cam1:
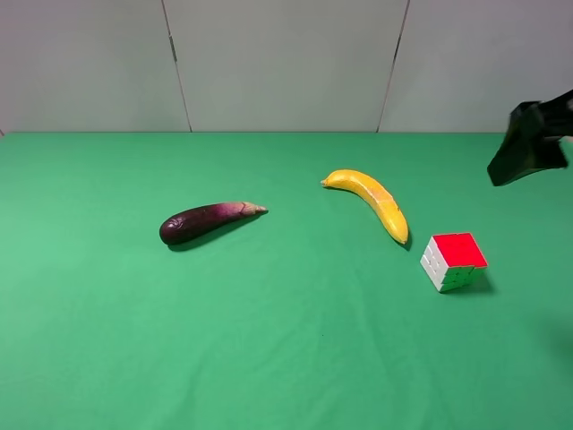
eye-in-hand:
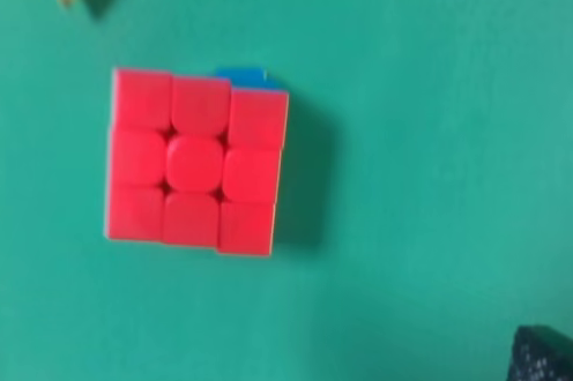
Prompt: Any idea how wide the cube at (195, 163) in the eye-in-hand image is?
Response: Approx. 0.059 meters.

